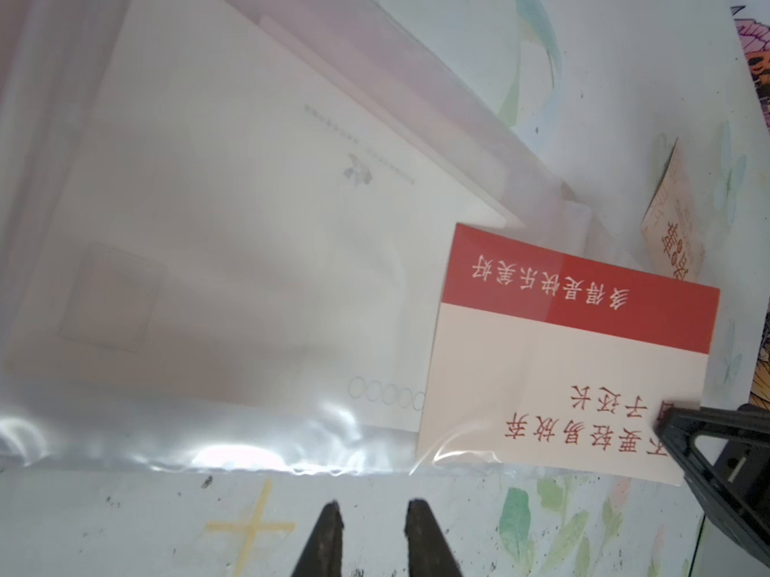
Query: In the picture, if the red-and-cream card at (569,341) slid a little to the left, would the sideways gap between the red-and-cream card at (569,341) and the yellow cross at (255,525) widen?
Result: no
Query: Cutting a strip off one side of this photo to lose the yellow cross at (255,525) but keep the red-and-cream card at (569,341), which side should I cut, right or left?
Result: left
